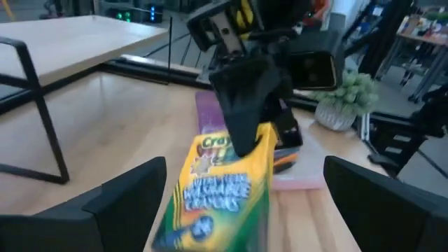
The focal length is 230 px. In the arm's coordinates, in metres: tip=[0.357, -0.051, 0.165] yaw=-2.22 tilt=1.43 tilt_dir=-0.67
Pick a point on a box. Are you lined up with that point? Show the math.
Box: pixel (220, 192)
Where the gripper would land if lowered straight down: (229, 228)
Error right in the picture ≈ -0.007 m
Error up in the picture ≈ 0.025 m
Picture right, in the arm's axes = (cos(yaw), sin(yaw)) = (cos(-2.22), sin(-2.22)) = (-0.605, -0.797)
Picture up, in the arm's axes = (-sin(yaw), cos(yaw)) = (0.797, -0.605)
Move = error right · picture right + error up · picture up = -0.007 · (-0.605, -0.797) + 0.025 · (0.797, -0.605) = (0.024, -0.010) m
Goal = tip + move = (0.357, -0.051) + (0.024, -0.010) = (0.381, -0.061) m
Distance to move = √(0.024² + (-0.010)²) = 0.026 m
Lined up (within 0.02 m)? 0.026 ≥ 0.02, so no
